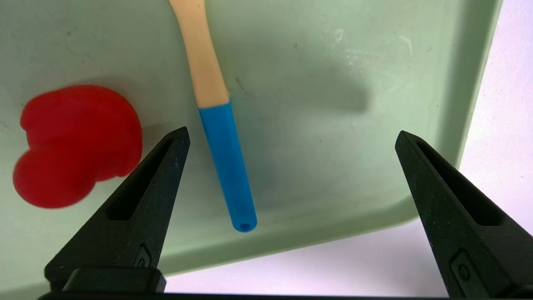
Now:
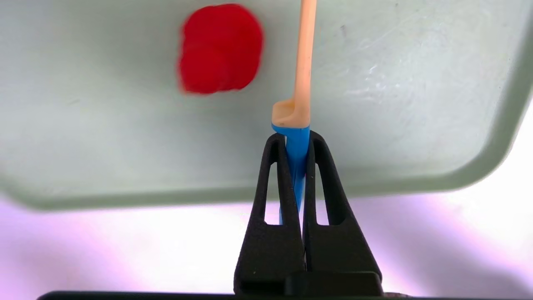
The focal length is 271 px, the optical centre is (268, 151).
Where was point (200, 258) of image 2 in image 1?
out of view
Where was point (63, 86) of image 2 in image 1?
out of view
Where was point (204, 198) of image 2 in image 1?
hidden
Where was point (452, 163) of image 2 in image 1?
[399, 193]
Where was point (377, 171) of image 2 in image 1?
[319, 213]
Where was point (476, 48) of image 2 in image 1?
[402, 79]
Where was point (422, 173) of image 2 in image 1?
[369, 207]
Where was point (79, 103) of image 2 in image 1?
out of view
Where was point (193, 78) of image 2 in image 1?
[39, 196]
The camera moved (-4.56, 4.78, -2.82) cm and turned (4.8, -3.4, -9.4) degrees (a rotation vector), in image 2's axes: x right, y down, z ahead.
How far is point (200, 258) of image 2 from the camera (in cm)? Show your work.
In image 1: out of view, so can't triangulate
Depth ≈ 26.4 cm
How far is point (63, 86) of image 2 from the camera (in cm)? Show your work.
In image 1: out of view, so can't triangulate
Depth ≈ 18.0 cm
